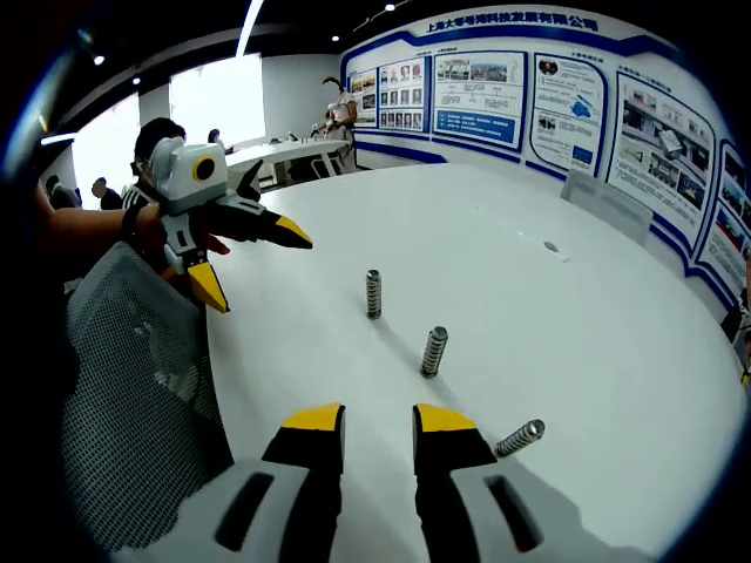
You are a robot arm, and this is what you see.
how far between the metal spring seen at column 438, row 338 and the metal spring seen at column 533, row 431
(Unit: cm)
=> 10.0 cm
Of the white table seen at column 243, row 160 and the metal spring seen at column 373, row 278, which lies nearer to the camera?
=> The metal spring
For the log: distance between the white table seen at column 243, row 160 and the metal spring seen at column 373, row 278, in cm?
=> 215.3 cm
